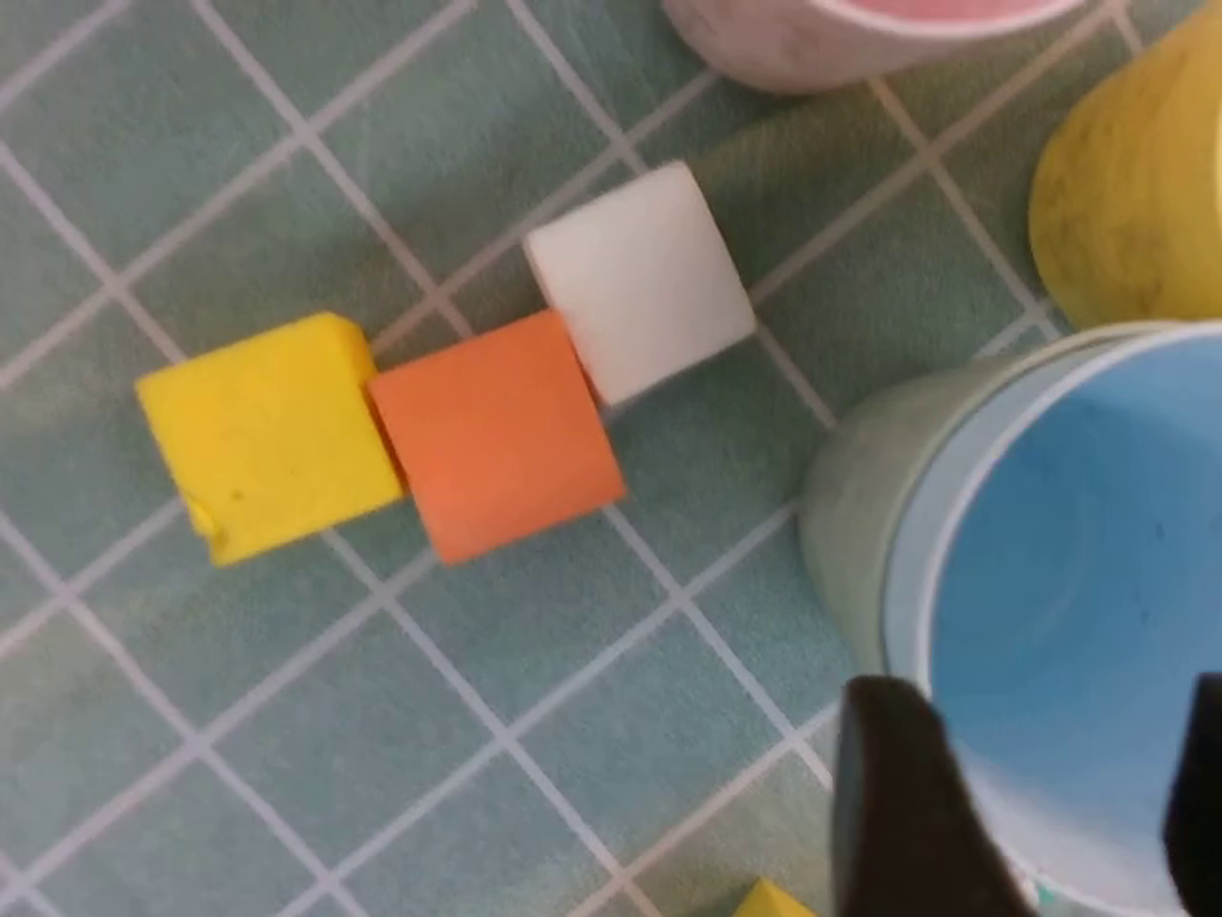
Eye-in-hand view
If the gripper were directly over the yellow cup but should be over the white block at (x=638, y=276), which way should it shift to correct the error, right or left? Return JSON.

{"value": "left"}

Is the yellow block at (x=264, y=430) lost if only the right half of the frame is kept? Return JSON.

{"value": "yes"}

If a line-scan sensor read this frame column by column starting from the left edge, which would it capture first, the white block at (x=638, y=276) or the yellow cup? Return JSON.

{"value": "the white block"}

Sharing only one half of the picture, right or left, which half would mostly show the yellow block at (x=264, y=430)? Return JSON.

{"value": "left"}

